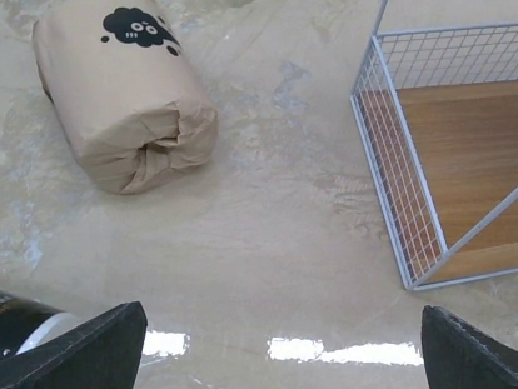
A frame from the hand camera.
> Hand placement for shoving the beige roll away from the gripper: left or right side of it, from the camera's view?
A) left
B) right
B
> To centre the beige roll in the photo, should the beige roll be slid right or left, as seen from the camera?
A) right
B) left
A
